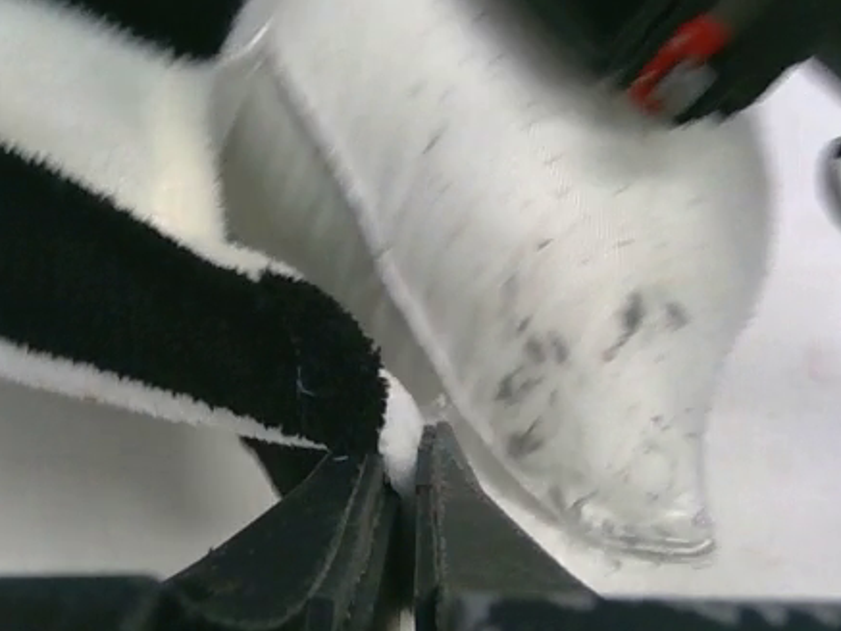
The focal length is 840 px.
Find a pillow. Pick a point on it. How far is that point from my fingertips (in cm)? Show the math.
Where the fingertips would meet: pixel (409, 436), depth: about 14.9 cm
Pillow: pixel (530, 229), depth: about 18.0 cm
Ahead = object depth - fingertip depth = 18.0 - 14.9 = 3.1 cm
Right of the fingertips: about 2.5 cm
Down from the fingertips: about -4.1 cm
Distance = sqrt(ahead^2 + right^2 + down^2) = sqrt(3.1^2 + 2.5^2 + (-4.1)^2) = 5.7 cm
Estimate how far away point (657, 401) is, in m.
0.183
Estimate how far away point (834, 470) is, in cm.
49.1
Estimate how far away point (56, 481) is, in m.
0.252
